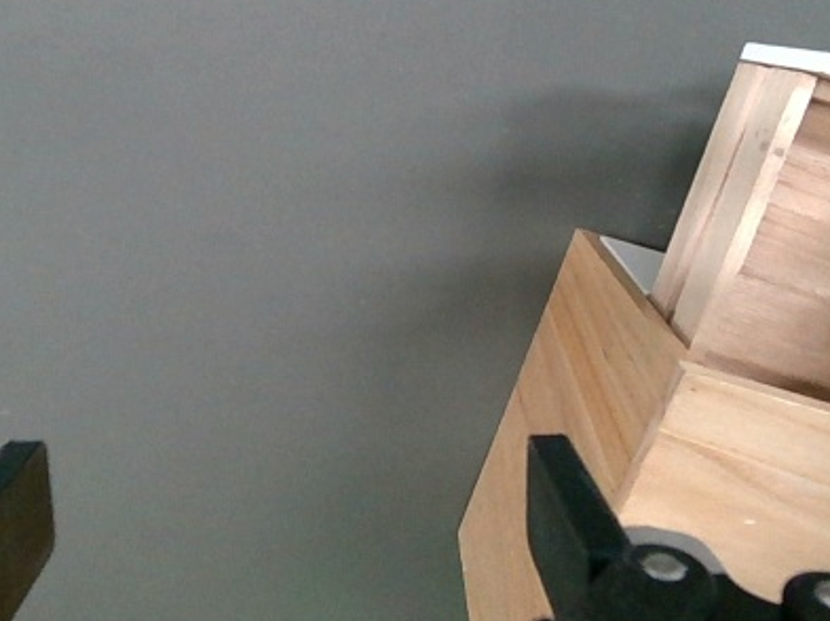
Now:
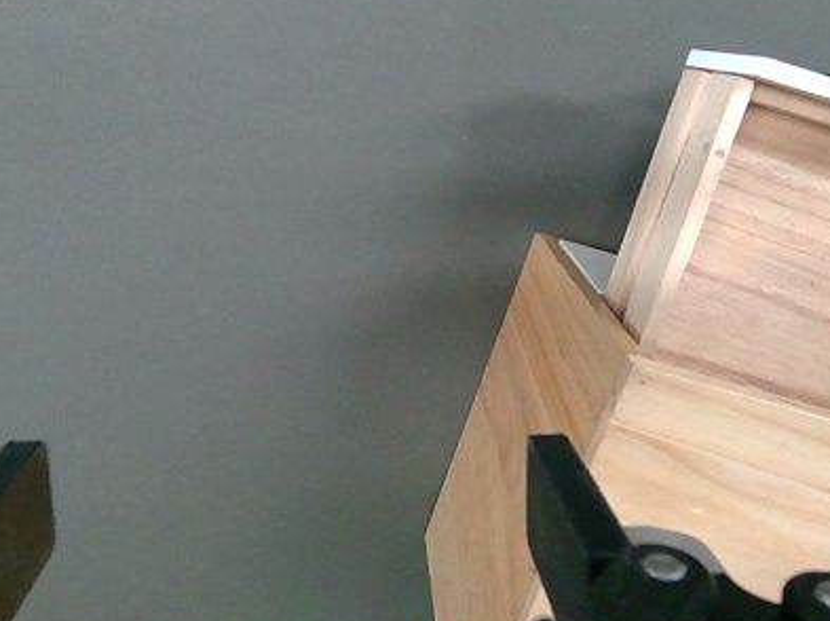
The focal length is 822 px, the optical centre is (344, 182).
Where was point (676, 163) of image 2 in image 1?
[730, 161]
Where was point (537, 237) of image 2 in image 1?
[578, 233]
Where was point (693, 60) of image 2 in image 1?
[749, 54]
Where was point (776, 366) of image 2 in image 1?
[828, 371]
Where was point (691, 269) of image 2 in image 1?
[744, 271]
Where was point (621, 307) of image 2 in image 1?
[669, 309]
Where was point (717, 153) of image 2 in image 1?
[775, 151]
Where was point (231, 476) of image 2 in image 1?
[262, 469]
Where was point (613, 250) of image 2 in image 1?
[660, 248]
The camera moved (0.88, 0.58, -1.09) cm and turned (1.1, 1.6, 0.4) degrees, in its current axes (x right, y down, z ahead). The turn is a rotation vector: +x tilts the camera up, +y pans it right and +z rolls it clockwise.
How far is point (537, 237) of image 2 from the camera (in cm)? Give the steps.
Same point in image 1: (578, 233)
Lens distortion: small
Corrected for the turn = (578, 233) rotated by (-1.1, -1.6, -0.4) degrees = (554, 247)
Parallax in x = 554 - 537 = 17 px
Pixels from centre = 554 - 344 = 210 px
Depth = (focal length · move right - pixels from centre · move ahead) / parallax = (822 · 0.88 - 210 · (-1.09)) / 17 = (723.36 - (-228.9)) / 17 = 952.26 / 17 = 56.0 cm
